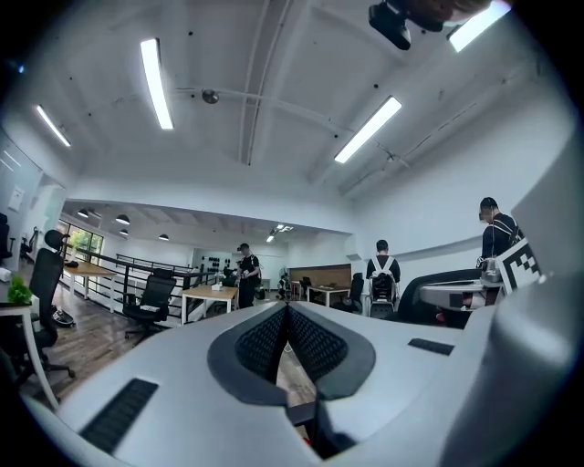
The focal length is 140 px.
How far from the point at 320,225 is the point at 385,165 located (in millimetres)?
1854

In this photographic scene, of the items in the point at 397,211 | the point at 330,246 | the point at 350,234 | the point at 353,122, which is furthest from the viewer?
the point at 330,246

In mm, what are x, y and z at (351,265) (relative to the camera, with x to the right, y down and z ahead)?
(1651, 887, 3506)

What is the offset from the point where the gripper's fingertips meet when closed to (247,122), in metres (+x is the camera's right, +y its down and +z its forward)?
(-0.754, -1.974, 1.843)

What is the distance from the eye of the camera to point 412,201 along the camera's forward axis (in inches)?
83.75

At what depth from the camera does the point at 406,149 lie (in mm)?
1894

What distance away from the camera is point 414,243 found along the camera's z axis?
206.4cm

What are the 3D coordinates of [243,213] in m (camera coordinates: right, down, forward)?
(-0.944, -0.385, 2.635)

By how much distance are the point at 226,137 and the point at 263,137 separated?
0.800 m

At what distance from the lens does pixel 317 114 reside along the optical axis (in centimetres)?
166.1

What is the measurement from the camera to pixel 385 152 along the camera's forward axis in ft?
7.373

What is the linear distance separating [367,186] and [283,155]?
7.229 feet

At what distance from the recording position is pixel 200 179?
249.7 centimetres

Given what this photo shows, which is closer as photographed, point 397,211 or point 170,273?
point 170,273

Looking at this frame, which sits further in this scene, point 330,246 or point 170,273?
point 330,246

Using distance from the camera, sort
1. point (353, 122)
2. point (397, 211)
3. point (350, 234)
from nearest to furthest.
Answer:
point (353, 122)
point (397, 211)
point (350, 234)

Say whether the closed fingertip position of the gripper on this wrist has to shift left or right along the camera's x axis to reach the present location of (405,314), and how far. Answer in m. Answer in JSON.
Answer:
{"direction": "right", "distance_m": 0.404}

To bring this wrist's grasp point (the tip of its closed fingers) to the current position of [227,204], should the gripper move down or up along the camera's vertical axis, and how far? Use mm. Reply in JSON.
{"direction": "up", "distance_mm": 622}

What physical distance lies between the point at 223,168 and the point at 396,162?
12.192 ft

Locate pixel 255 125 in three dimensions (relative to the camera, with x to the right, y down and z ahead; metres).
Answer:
(-0.605, -1.829, 1.943)

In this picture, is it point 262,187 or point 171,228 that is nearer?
point 262,187

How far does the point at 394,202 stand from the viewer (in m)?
2.506

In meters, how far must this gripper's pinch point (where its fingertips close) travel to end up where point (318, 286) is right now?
4.488

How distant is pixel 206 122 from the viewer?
1972 millimetres

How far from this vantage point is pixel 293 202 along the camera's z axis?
3.082 metres

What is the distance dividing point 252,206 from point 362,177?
2608 mm

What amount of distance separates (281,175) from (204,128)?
1967 millimetres
